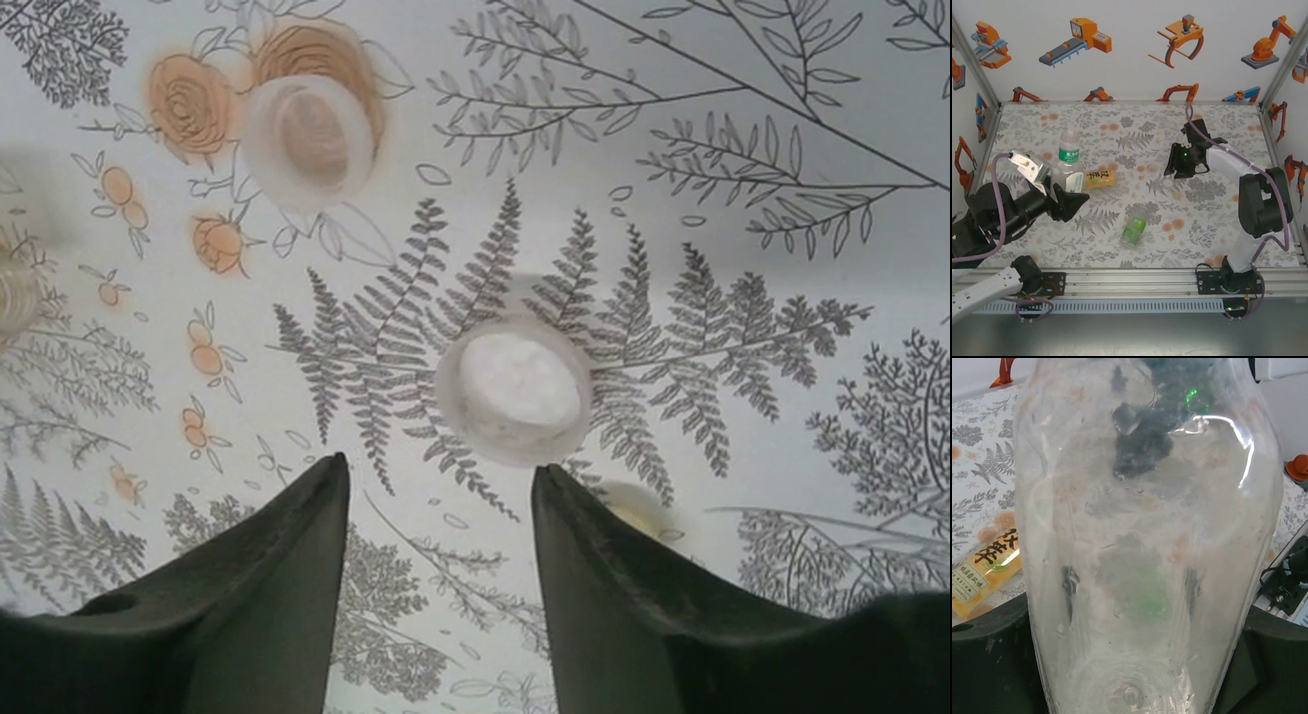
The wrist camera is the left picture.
Comparing the translucent cap near column 311, row 134 with the white cap near column 514, row 389, the fingertips are nearer to the white cap.
